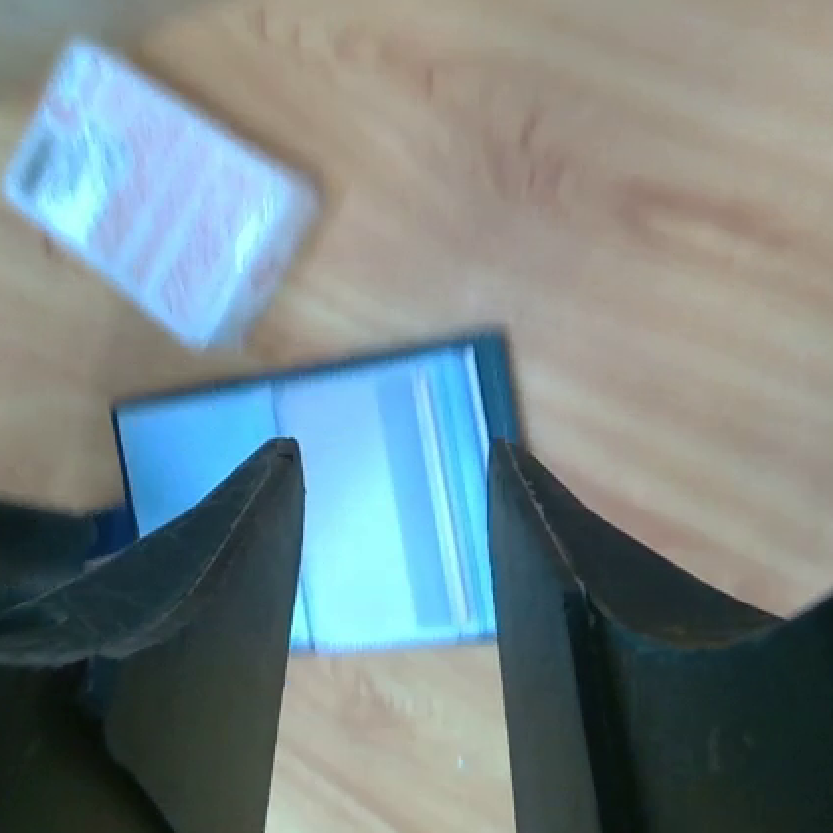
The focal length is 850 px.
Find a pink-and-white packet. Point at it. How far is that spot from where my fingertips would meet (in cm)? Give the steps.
Where the fingertips would meet: at (359, 462), depth ≈ 14.9 cm
Pink-and-white packet: at (159, 196), depth ≈ 30.0 cm
Forward = object depth − fingertip depth = 30.0 − 14.9 = 15.1 cm
Right of the fingertips ≈ -7.7 cm
Down from the fingertips ≈ -7.5 cm
Total distance = √(forward² + right² + down²) = √(15.1² + (-7.7)² + (-7.5)²) = 18.5 cm
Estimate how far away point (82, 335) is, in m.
0.349
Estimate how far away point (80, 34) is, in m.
0.322
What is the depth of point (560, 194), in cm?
27.9
